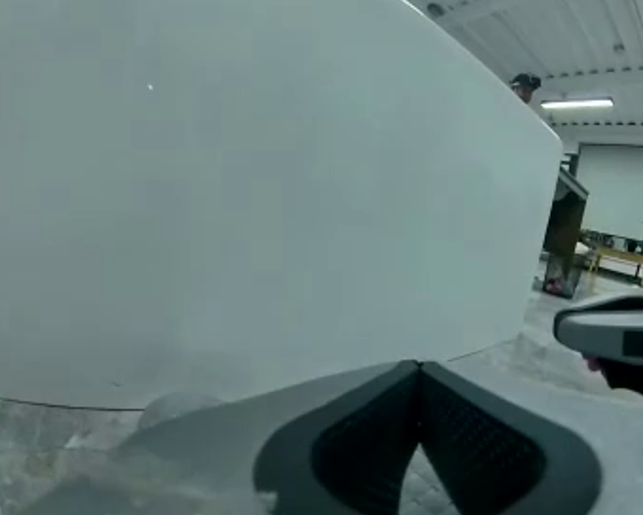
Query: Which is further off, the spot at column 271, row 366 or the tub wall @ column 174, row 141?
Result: the spot at column 271, row 366
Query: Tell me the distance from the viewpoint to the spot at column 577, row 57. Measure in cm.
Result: 207.8 cm
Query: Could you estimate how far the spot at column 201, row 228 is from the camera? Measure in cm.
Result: 28.7 cm
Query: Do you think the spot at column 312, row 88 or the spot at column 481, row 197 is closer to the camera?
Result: the spot at column 312, row 88
